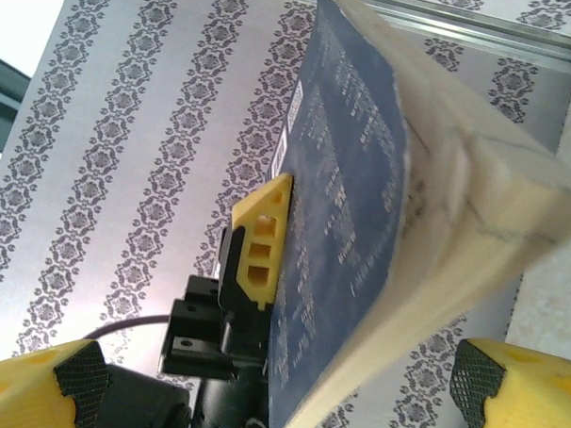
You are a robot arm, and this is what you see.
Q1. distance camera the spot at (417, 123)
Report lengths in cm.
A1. 8.3 centimeters

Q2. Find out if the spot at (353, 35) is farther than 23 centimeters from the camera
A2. No

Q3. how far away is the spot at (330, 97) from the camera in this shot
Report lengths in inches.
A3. 5.5 inches

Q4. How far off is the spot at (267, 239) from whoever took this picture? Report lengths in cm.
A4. 17.6 centimeters

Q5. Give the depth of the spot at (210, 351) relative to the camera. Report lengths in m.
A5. 0.177 meters

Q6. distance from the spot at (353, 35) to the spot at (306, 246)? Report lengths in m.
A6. 0.074 meters

